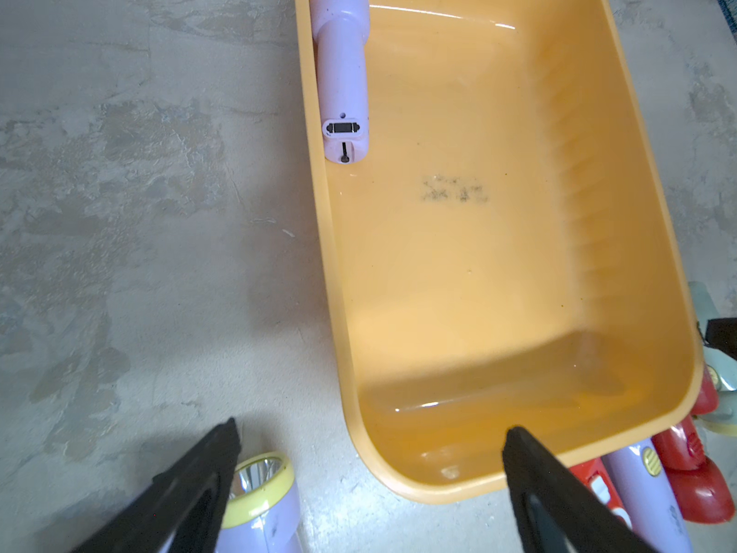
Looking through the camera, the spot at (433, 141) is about 25.5 centimetres away.
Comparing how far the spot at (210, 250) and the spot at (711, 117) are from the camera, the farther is the spot at (711, 117).
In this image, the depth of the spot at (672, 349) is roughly 20.1 centimetres.
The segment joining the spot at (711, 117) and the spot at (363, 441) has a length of 51.7 centimetres.
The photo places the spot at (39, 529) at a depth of 16.9 centimetres.
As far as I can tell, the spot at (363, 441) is 14.1 centimetres from the camera.
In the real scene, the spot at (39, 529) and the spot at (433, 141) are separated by 33.4 centimetres, point to point.
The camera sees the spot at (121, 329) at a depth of 19.0 centimetres.
